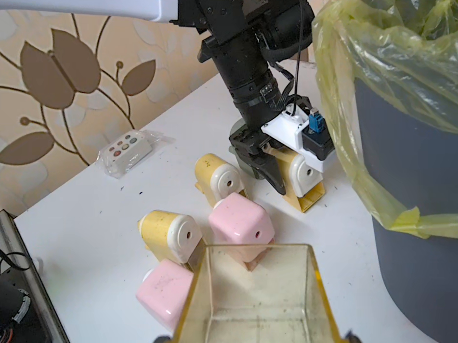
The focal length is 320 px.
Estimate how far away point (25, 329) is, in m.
0.45
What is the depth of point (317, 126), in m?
0.38
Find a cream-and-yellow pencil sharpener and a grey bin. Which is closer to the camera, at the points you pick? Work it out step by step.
Cream-and-yellow pencil sharpener: pixel (220, 183), depth ≈ 45.8 cm
Grey bin: pixel (448, 279), depth ≈ 23.4 cm
Compare the depths: 23.4 < 45.8
Closer to the camera: grey bin
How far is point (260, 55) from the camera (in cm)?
36.6
